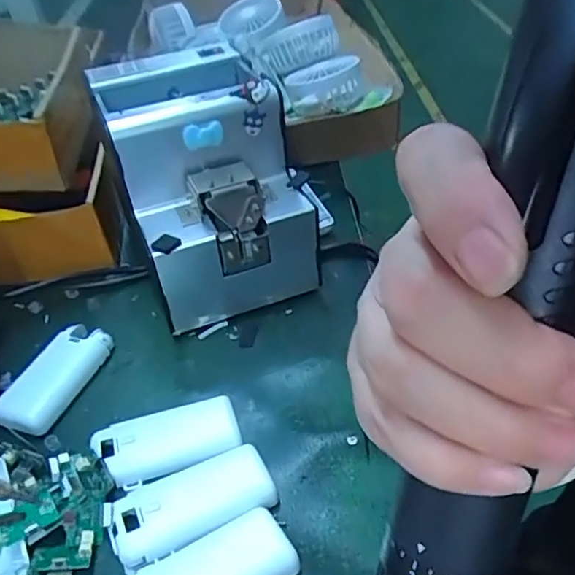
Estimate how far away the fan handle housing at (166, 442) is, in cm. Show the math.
Edges: (96, 456), (233, 410)
Actual size: about 9.2 cm
Size in the image = sqrt((233 - 96)^2 + (456 - 410)^2) = 145 px
Focal length: about 570 px
Distance from the camera = focal length * actual size / size in the image = 570 * 9.2 / 145 = 36.2 cm
